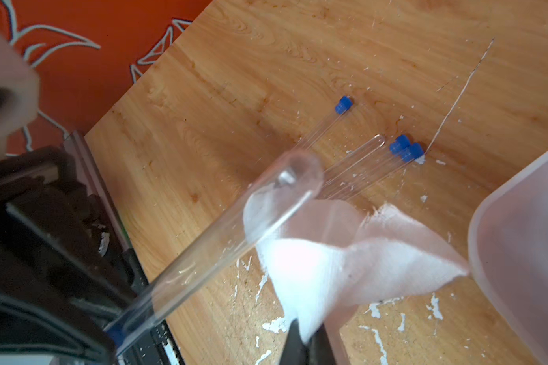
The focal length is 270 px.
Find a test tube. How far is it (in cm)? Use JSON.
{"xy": [306, 142], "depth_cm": 36.4}
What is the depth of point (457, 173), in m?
0.284
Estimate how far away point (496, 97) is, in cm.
29.9
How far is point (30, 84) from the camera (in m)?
0.094
